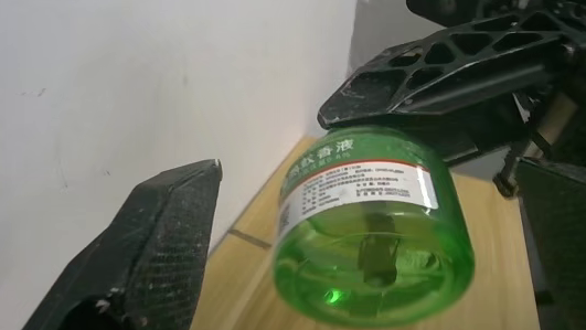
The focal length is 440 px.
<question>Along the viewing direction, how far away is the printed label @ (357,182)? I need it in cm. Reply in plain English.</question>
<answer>The distance between the lens and the printed label @ (357,182) is 9.8 cm.</answer>
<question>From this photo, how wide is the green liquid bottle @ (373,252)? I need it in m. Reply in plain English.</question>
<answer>The real width of the green liquid bottle @ (373,252) is roughly 0.044 m.</answer>
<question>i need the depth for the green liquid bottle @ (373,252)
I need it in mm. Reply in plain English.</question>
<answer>Measured from the camera, the green liquid bottle @ (373,252) is 100 mm away.</answer>
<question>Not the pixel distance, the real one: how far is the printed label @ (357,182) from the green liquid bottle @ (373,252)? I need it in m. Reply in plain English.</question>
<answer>In the real scene, the printed label @ (357,182) and the green liquid bottle @ (373,252) are separated by 0.017 m, point to point.</answer>
